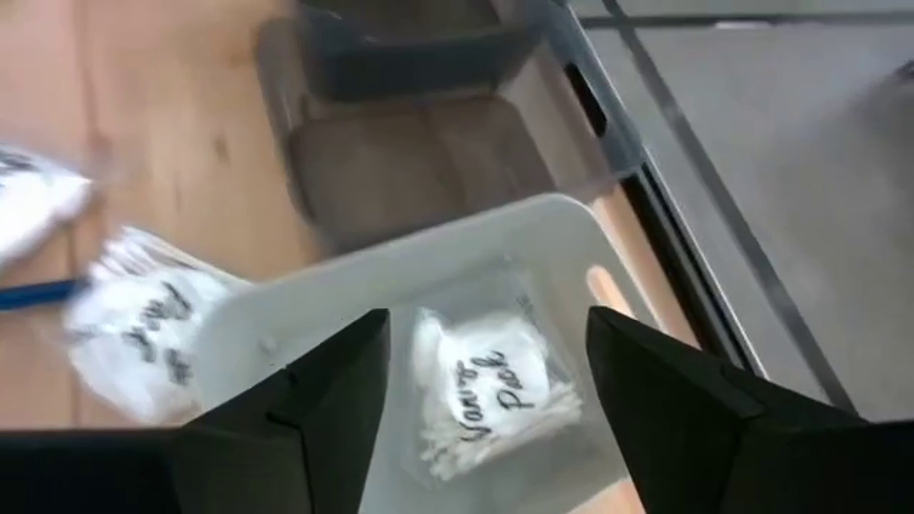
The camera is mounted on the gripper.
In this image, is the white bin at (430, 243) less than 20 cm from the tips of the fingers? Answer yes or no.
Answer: Yes
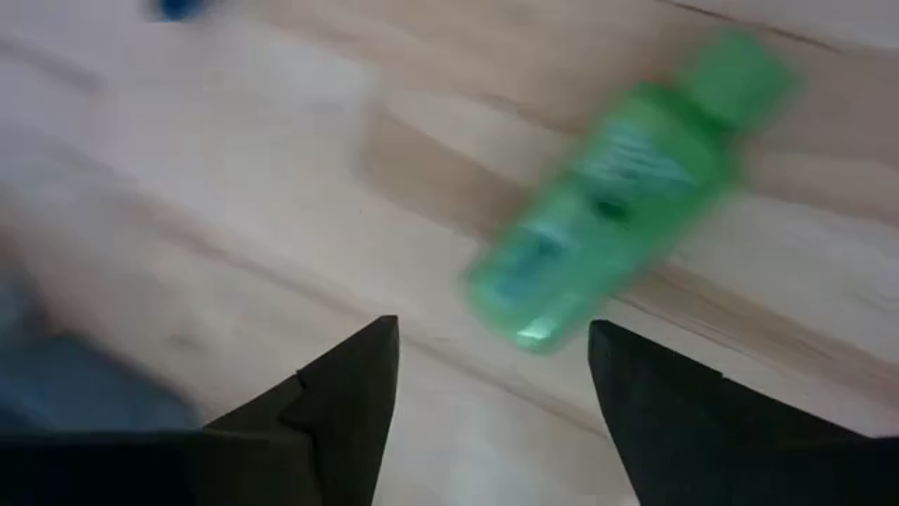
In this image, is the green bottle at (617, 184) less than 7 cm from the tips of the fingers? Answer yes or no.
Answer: Yes
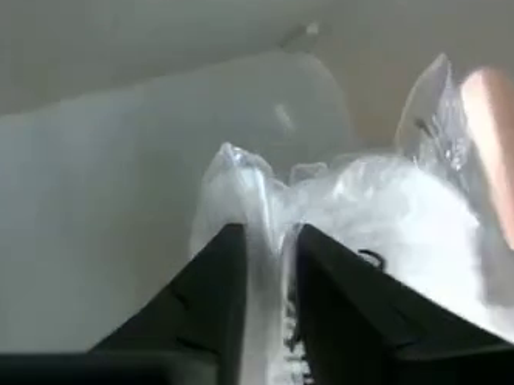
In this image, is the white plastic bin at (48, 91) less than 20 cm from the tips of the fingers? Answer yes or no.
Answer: Yes
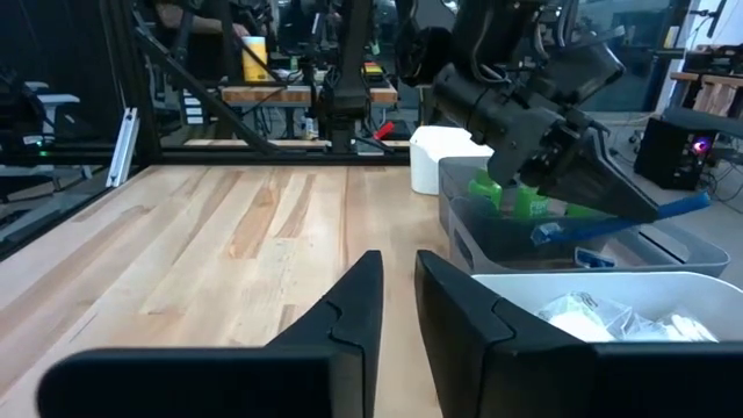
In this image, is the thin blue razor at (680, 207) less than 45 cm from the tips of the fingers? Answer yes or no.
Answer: Yes
